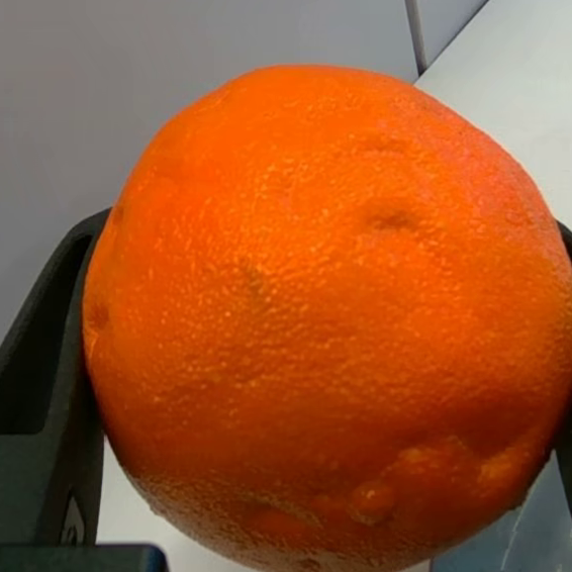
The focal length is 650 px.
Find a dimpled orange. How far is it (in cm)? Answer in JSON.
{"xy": [328, 318], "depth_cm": 6.9}
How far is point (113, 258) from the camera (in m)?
0.08
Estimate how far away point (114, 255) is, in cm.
8.2
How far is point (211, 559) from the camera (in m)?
0.18
